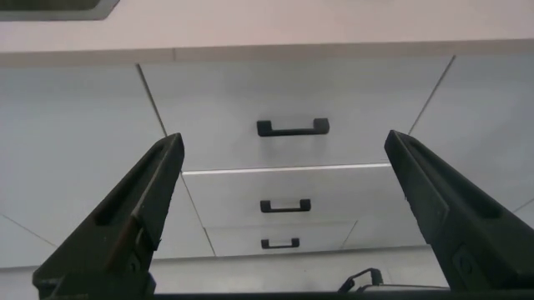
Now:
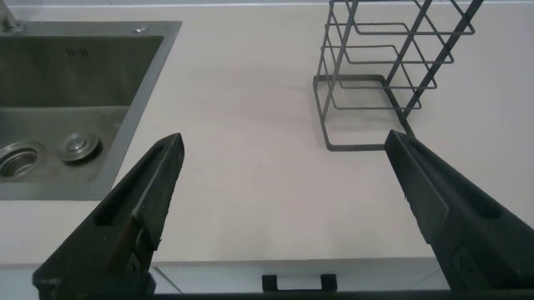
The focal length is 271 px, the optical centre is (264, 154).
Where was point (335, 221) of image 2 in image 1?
[326, 11]
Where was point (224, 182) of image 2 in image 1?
out of view
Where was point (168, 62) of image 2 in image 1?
out of view
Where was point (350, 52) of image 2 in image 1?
out of view
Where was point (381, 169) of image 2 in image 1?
out of view
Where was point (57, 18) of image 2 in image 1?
out of view
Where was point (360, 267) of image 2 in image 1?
[352, 56]
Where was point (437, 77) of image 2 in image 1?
out of view
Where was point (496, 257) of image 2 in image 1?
on the gripper
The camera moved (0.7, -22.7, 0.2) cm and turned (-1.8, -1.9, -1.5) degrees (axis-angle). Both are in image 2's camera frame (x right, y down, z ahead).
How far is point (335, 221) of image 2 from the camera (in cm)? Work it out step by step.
In image 1: (326, 11)
Lens distortion: small
Without the rotation = (326, 11) rotated by (1.8, 1.9, 1.5) degrees = (341, 0)
Parallax in y = 0 - 221 = -221 px
Pixels from centre = 0 - 154 = -154 px
Depth = (focal length * move down - pixels from centre * move ahead) / parallax = (271 * (-22.7) - (-154) * 0.2) / (-221) = (-6151.7 - (-30.8)) / (-221) = -6120.9 / (-221) = 27.7 cm
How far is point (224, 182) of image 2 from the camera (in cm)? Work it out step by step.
In image 1: out of view, so can't triangulate
Depth by eye ≈ 30.5 cm
